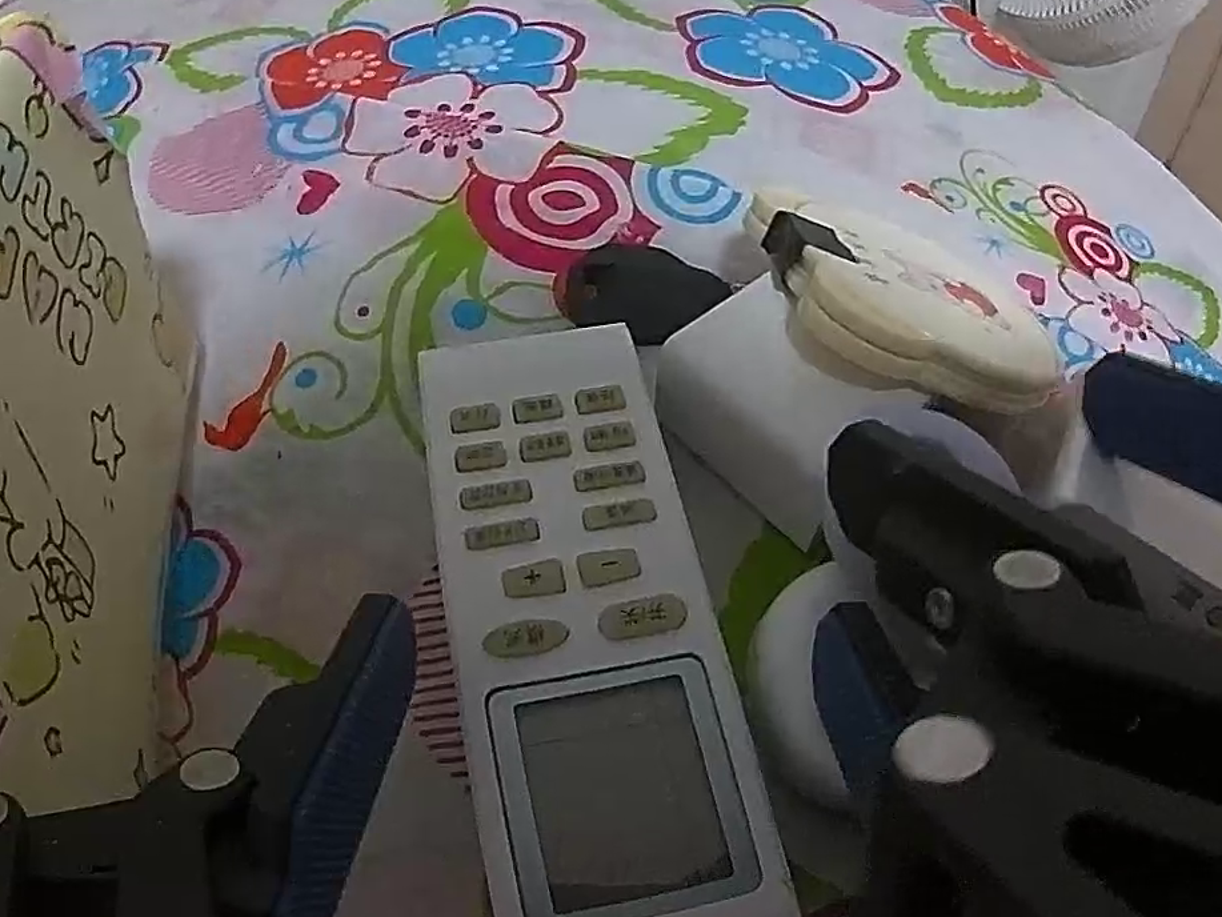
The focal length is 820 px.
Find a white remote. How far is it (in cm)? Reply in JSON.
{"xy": [628, 836], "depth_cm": 10.8}
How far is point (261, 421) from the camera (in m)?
0.17
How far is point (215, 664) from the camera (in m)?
0.14
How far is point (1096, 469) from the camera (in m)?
0.13
